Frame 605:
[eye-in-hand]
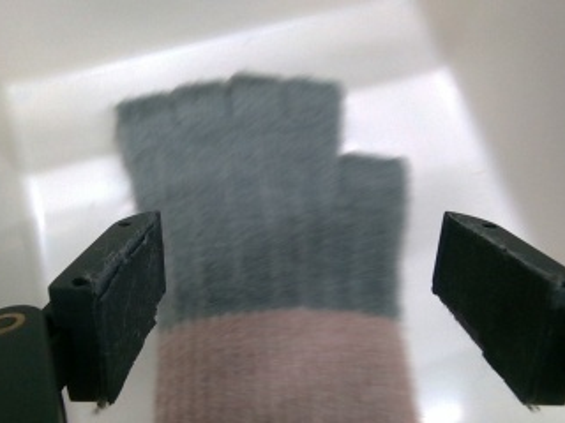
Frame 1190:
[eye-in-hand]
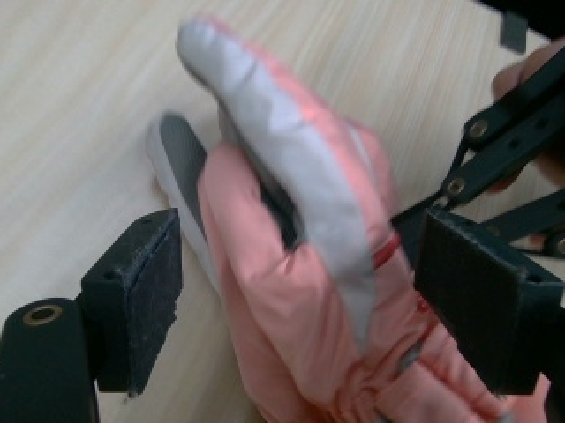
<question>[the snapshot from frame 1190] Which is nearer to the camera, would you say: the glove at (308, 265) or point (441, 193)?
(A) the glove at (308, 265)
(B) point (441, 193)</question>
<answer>A</answer>
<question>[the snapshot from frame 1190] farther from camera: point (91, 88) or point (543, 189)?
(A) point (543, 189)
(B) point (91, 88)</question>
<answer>A</answer>
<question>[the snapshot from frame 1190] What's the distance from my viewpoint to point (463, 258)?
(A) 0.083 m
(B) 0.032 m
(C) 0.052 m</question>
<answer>A</answer>
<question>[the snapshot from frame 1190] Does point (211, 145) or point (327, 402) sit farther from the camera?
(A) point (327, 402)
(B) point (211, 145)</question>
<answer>B</answer>
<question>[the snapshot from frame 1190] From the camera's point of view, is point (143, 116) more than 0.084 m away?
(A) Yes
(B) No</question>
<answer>A</answer>
